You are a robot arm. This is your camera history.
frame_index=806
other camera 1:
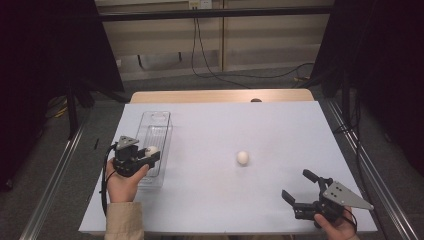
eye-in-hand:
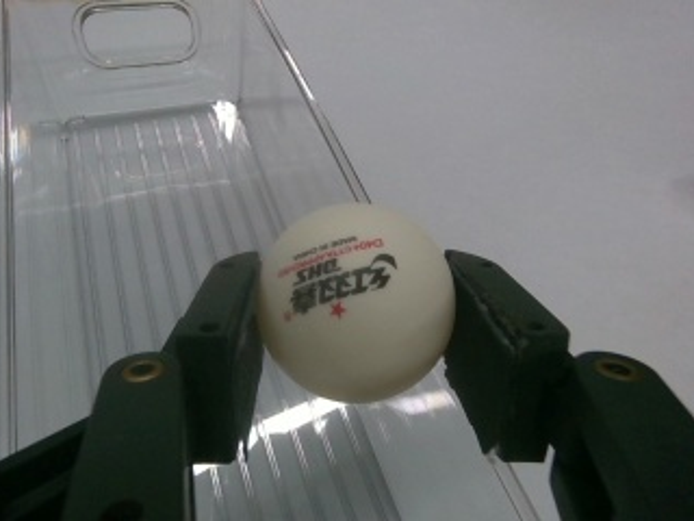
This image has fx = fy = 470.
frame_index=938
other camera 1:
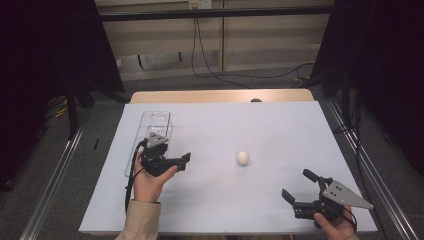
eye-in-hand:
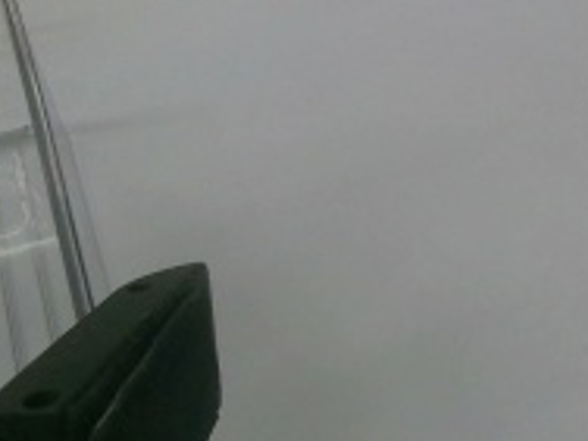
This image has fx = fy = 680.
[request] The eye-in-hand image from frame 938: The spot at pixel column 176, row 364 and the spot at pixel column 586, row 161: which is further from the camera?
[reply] the spot at pixel column 586, row 161
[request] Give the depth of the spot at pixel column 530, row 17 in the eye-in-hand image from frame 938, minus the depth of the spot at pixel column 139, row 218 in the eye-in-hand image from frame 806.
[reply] 10.3 cm
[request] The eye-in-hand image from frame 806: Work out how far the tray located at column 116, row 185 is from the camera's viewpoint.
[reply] 21.7 cm
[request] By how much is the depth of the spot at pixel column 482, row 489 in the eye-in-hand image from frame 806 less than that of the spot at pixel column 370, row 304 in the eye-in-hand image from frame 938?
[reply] 4.2 cm
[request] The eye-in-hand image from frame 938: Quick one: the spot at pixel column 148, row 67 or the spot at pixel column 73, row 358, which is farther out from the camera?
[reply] the spot at pixel column 148, row 67
